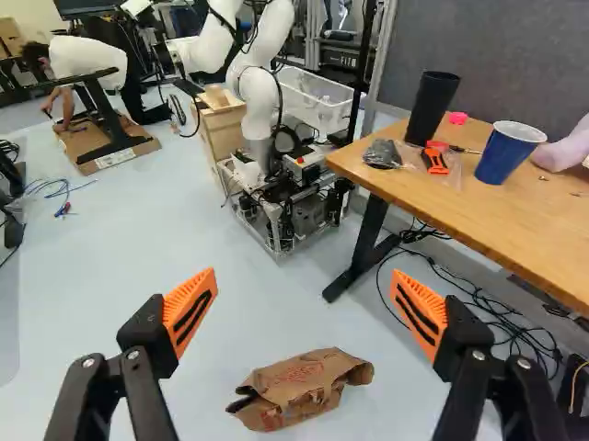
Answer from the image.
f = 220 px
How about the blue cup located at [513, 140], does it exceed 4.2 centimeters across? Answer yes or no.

Yes.

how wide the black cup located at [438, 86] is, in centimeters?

7.2 centimeters.

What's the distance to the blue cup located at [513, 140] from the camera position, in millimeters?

408 millimeters.

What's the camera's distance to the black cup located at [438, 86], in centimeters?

48.6 centimeters.

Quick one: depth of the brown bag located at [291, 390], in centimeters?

56.0 centimeters.

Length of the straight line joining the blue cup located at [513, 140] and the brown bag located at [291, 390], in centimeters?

74.1 centimeters.

